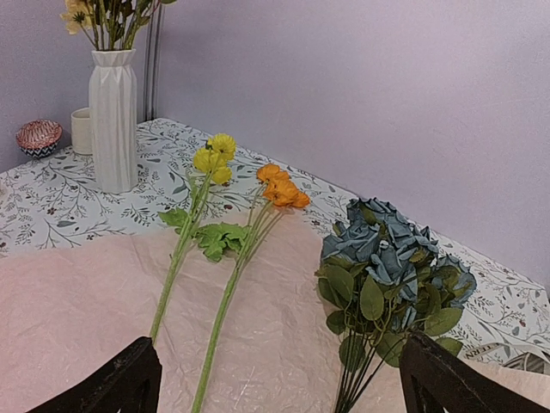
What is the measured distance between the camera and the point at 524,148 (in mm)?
387

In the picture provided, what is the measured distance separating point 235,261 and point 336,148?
1.100 feet

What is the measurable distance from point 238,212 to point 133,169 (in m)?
0.201

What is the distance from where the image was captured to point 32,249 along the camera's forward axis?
31.2 centimetres

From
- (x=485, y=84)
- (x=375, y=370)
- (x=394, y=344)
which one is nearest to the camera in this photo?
(x=375, y=370)

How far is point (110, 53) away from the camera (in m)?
0.335

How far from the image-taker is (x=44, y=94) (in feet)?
1.667

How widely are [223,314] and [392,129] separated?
1.436 feet

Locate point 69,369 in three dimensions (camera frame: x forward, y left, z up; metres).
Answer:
(0.201, 0.199, -0.158)

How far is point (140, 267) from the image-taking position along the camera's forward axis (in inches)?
13.18

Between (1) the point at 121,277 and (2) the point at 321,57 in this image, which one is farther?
(2) the point at 321,57

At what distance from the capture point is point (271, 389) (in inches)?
9.52

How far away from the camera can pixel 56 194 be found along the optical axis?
0.420m

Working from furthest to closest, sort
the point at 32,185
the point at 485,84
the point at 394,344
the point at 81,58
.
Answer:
the point at 81,58 > the point at 32,185 > the point at 485,84 > the point at 394,344

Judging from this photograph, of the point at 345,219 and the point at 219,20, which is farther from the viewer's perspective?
the point at 219,20

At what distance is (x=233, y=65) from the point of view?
2.067ft

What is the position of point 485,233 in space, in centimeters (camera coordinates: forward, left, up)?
(48.5, -42.2, -5.7)

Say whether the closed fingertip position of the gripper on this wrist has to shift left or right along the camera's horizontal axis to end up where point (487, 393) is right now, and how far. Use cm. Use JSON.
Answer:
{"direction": "right", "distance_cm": 5.1}

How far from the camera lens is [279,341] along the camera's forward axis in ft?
0.955

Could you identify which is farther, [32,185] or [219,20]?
[219,20]

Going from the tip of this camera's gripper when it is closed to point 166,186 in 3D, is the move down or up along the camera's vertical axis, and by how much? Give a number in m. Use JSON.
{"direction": "up", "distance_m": 0.087}

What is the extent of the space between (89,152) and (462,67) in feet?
2.483

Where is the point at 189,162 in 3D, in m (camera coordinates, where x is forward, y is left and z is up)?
(0.598, 0.184, 0.091)

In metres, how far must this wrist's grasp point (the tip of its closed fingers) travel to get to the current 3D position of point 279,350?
0.212

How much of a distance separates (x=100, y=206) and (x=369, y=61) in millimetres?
540

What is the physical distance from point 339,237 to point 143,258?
251mm

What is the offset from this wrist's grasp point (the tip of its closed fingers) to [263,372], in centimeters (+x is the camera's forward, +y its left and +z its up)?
(16.2, 1.4, -11.2)
